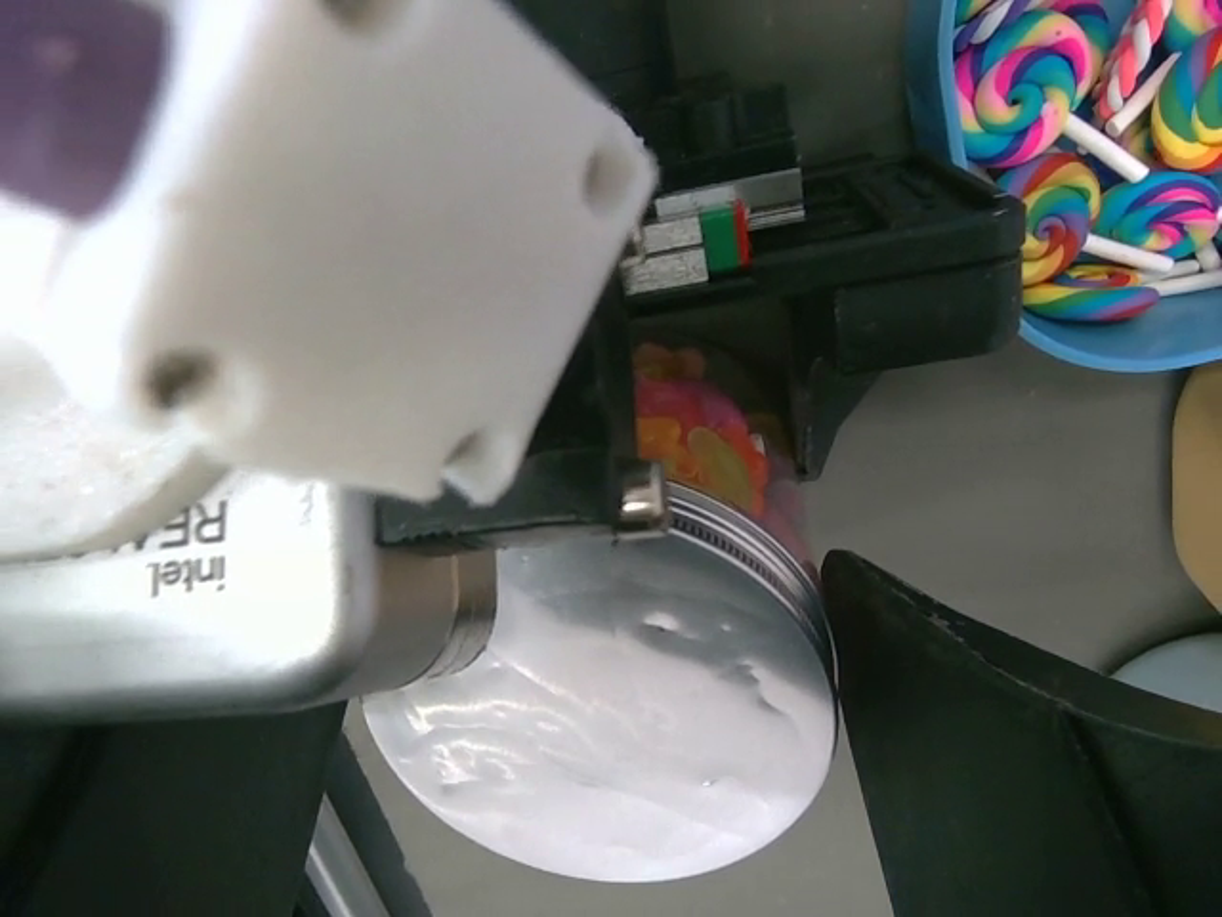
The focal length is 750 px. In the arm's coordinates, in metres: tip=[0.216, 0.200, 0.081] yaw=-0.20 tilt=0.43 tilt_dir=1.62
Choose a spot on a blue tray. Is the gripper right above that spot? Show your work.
Blue tray: pixel (1177, 335)
Going straight down, the gripper lands at: (624, 423)
Offset right in the picture: about 0.115 m
Offset up in the picture: about 0.043 m
Picture right, in the arm's axes = (cos(yaw), sin(yaw)) = (cos(-0.20), sin(-0.20)) = (0.980, -0.199)
Picture up, in the arm's axes = (-sin(yaw), cos(yaw)) = (0.199, 0.980)
Move = offset right * picture right + offset up * picture up = 0.115 * (0.980, -0.199) + 0.043 * (0.199, 0.980) = (0.121, 0.019) m
New position = tip + move = (0.216, 0.200) + (0.121, 0.019) = (0.337, 0.219) m
Distance to move = sqrt(0.121^2 + 0.019^2) = 0.122 m
Lined up (within 0.02 m)? 0.122 >= 0.02, so no
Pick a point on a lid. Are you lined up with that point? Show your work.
Lid: pixel (638, 734)
Going straight down, the gripper lands at: (624, 423)
Offset right in the picture: about 0.012 m
Offset up in the picture: about -0.014 m
Picture right, in the arm's axes = (cos(yaw), sin(yaw)) = (cos(-0.20), sin(-0.20)) = (0.980, -0.199)
Picture up, in the arm's axes = (-sin(yaw), cos(yaw)) = (0.199, 0.980)
Move = offset right * picture right + offset up * picture up = 0.012 * (0.980, -0.199) + (-0.014) * (0.199, 0.980) = (0.009, -0.016) m
New position = tip + move = (0.216, 0.200) + (0.009, -0.016) = (0.225, 0.184) m
Distance to move = sqrt(0.009^2 + (-0.016)^2) = 0.018 m
Lined up (within 0.02 m)? 0.018 < 0.02, so yes
